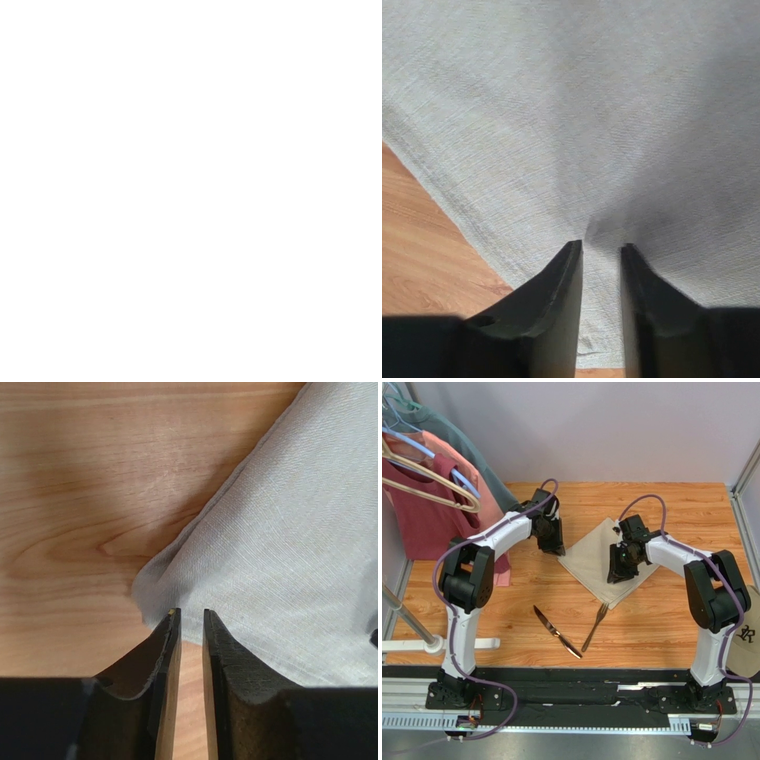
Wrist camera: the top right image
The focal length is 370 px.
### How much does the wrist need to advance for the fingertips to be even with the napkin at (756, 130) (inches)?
Approximately 0.4 inches.

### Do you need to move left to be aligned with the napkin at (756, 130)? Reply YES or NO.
NO

